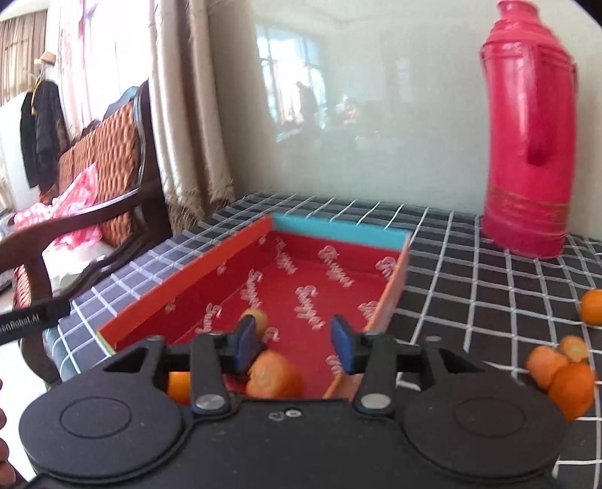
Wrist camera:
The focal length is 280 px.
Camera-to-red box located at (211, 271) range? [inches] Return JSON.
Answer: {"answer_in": 10.3}
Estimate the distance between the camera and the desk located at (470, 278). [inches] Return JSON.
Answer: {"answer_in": 10.4}
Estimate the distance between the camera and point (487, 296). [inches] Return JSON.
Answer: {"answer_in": 9.2}
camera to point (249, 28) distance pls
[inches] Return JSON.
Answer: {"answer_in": 19.2}
